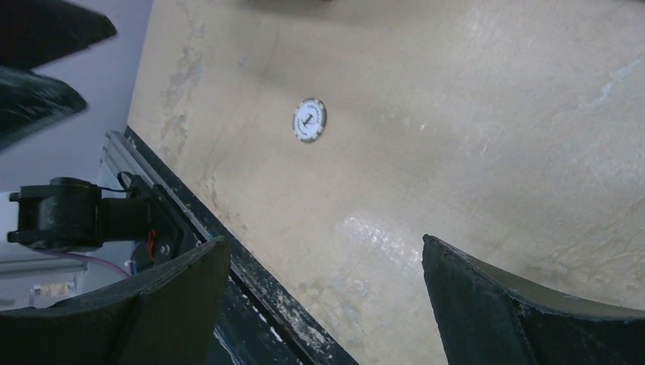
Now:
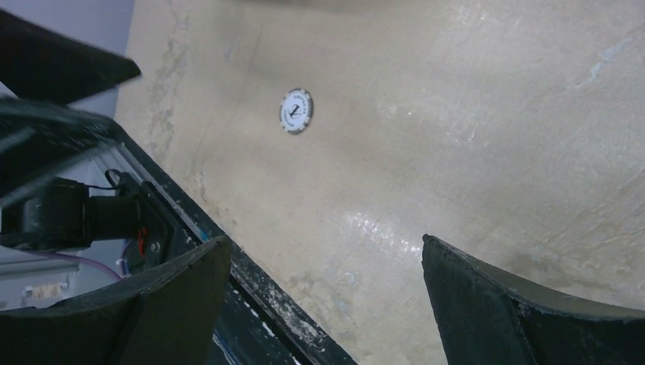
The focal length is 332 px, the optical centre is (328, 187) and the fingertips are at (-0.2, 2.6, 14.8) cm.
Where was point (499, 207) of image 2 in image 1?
[510, 221]
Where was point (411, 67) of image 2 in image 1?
[424, 81]
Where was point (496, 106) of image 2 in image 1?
[508, 122]
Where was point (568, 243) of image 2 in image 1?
[578, 258]
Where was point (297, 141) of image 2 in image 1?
[310, 150]
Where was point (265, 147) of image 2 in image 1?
[277, 154]
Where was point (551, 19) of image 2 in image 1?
[564, 39]
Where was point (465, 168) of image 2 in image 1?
[477, 181]
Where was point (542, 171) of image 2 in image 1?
[553, 186]
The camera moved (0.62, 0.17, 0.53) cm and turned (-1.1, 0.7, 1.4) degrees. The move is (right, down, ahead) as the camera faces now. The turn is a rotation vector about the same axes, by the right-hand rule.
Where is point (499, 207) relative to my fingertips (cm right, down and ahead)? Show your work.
Match in image 1: (510, 221)
Lens distortion: small
Corrected for the turn = (510, 221) rotated by (1.1, -0.7, -1.4) degrees = (505, 210)
Shift in x = 505 − 499 = 6 px, too small to triangulate
Estimated depth ≈ 18.4 cm
Right of the camera ≈ 9.6 cm
Down from the camera ≈ 1.2 cm
From the fingertips = (right, down, depth) − fingertips = (9.6, 1.2, 18.4) − (-0.2, 2.6, 14.8) = (9.8, -1.4, 3.6) cm
Between the fingers? no
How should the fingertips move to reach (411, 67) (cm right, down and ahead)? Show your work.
Match in image 1: (424, 81)
Lens distortion: small
Corrected for the turn = (424, 81) rotated by (1.1, -0.7, -1.4) degrees = (418, 72)
Shift in x = 418 − 411 = 7 px, too small to triangulate
Estimated depth ≈ 22.1 cm
Right of the camera = (x − centre x) × depth / focal length = (411 − 328) × 22.1 / 332 = 5.5 cm
Down from the camera = (y − centre y) × depth / focal length = (67 − 187) × 22.1 / 332 = -8.0 cm
From the fingertips = (right, down, depth) − fingertips = (5.5, -8.0, 22.1) − (-0.2, 2.6, 14.8) = (5.7, -10.6, 7.3) cm
Between the fingers? no
